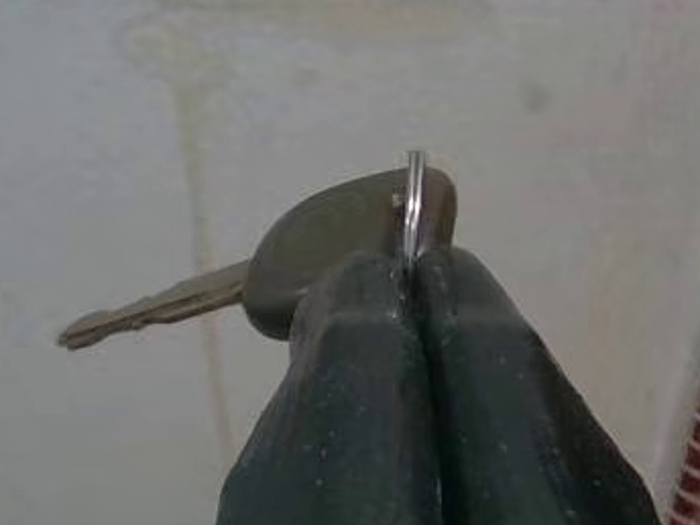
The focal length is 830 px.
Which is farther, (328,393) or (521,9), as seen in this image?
(521,9)

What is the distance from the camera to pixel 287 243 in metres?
0.132

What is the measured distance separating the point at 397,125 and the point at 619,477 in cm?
36.2

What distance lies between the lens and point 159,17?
0.394 m

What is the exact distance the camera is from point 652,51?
1.310ft

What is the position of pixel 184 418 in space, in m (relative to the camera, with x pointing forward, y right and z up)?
(0.504, -0.102, -0.095)

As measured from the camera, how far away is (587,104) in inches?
16.23

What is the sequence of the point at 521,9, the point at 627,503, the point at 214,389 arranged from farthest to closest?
the point at 214,389 > the point at 521,9 > the point at 627,503

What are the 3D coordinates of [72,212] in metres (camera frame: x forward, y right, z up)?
(0.444, -0.151, 0.027)

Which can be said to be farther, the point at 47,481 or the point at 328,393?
the point at 47,481

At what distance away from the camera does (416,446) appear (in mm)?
64

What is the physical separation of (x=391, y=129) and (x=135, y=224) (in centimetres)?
14.9

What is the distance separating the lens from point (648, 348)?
0.479 metres

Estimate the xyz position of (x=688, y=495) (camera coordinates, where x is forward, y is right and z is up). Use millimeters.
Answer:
(504, 204, -140)

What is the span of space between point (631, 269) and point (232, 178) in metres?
0.222

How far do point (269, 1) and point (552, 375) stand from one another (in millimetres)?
349

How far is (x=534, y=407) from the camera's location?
0.220 feet

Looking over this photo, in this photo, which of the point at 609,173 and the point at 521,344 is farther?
the point at 609,173

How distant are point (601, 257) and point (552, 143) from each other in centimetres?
7.3

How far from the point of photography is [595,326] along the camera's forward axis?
472mm

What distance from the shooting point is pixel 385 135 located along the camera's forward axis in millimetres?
421

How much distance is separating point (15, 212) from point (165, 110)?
0.106 m

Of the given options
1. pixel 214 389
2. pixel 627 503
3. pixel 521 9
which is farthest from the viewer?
pixel 214 389
